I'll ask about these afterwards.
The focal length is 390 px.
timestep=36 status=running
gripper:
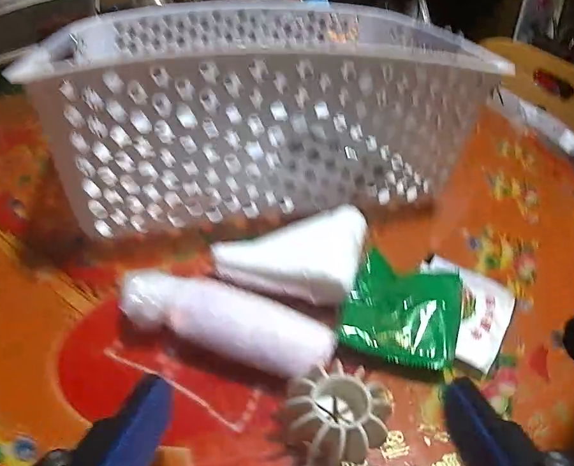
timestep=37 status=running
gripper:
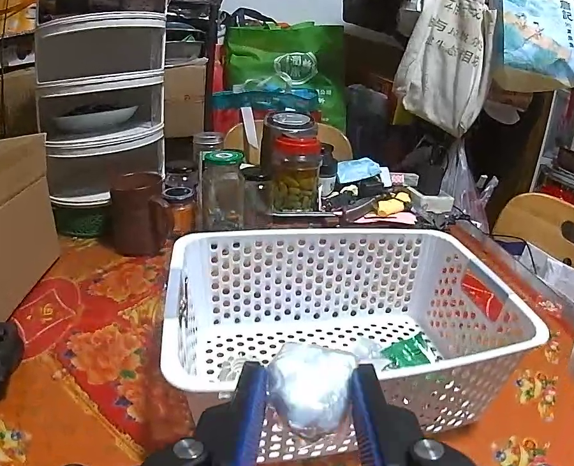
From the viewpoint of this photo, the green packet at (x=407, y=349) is thirty-nine centimetres away.
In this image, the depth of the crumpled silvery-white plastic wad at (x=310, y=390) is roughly ten centimetres.
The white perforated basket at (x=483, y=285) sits thirty-six centimetres from the camera.
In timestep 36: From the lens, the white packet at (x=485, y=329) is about nineteen centimetres away.
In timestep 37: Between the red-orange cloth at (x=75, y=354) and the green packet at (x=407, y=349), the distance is thirty-seven centimetres.
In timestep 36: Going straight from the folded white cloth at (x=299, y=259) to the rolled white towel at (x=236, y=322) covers five centimetres.
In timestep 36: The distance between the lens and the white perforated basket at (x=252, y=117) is twenty centimetres.
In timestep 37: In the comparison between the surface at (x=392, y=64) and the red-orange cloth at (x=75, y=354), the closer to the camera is the red-orange cloth at (x=75, y=354).
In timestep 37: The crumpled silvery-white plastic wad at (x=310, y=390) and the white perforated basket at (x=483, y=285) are thirty-two centimetres apart.
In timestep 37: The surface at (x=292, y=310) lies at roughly forty-four centimetres from the camera.
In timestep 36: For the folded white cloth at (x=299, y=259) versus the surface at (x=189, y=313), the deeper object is the folded white cloth at (x=299, y=259).
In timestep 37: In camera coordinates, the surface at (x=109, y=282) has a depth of fifty-one centimetres.
